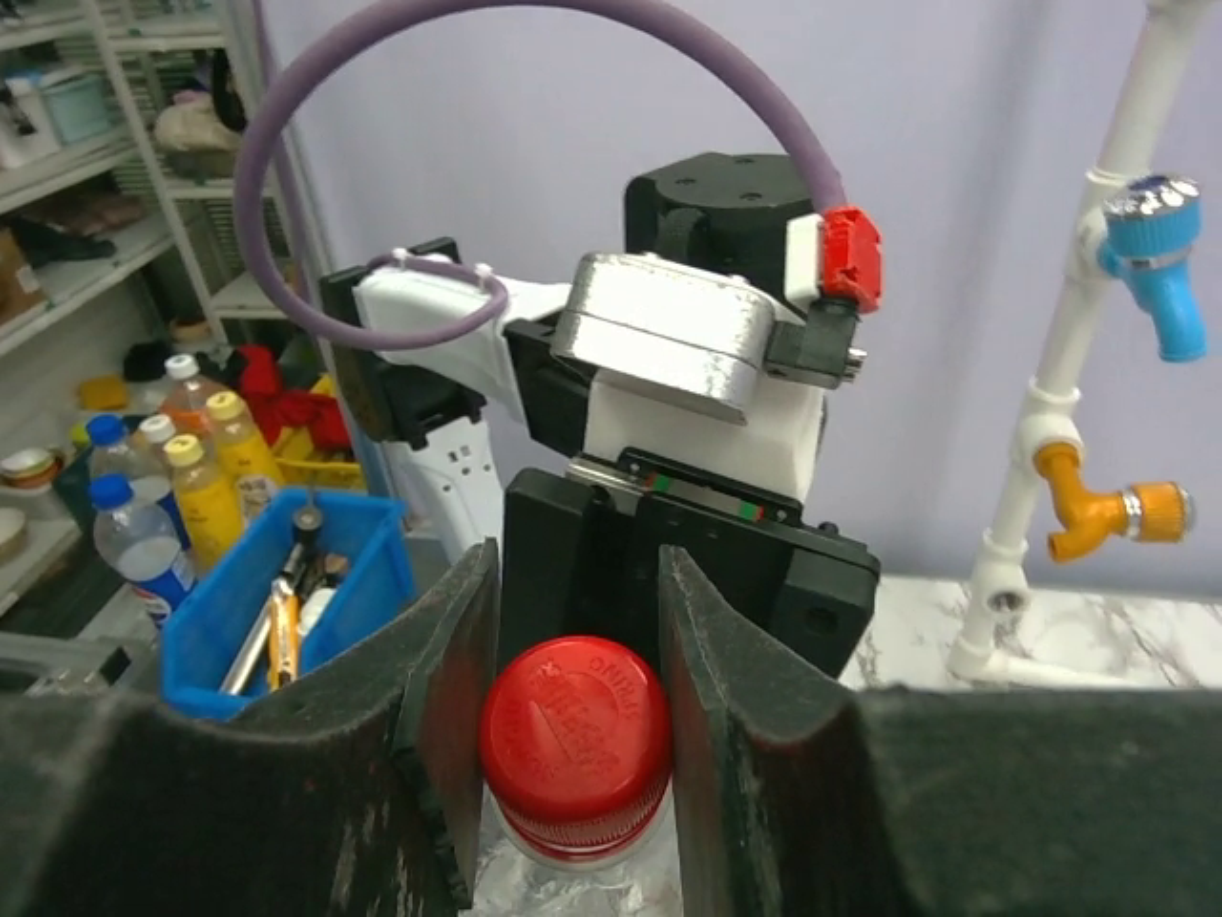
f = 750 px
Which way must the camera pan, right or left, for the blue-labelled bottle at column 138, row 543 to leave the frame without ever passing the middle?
Right.
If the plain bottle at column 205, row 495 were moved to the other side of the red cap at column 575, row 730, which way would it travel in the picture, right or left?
Right.
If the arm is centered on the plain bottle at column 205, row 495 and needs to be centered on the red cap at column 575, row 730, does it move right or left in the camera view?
Right.
